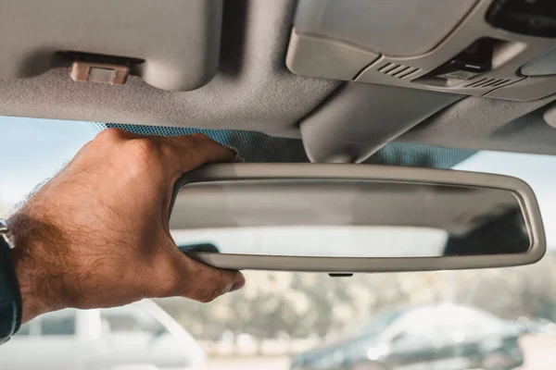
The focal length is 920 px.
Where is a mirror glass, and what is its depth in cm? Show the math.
Position in the image: (347, 218)
Edges: (172, 215), (525, 224)
Size in the image = √((525 - 172)² + (224 - 215)²) = 353 px
Actual size ≈ 23.6 cm
Depth = focal length · actual size / size in the image = 920 · 23.6 / 353 = 61.5 cm
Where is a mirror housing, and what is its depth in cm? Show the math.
Position in the image: (378, 207)
Edges: (172, 204), (539, 221)
Size in the image = √((539 - 172)² + (221 - 204)²) = 367 px
Actual size ≈ 23.9 cm
Depth = focal length · actual size / size in the image = 920 · 23.9 / 367 = 59.9 cm
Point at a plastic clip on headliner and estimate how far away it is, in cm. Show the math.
Position in the image: (98, 72)
Edges: (69, 70), (128, 75)
Size in the image = √((128 - 69)² + (75 - 70)²) = 59 px
Actual size ≈ 3.3 cm
Depth = focal length · actual size / size in the image = 920 · 3.3 / 59 = 51.5 cm
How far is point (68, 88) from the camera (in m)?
0.58
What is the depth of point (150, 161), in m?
0.54
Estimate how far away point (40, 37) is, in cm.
48.3
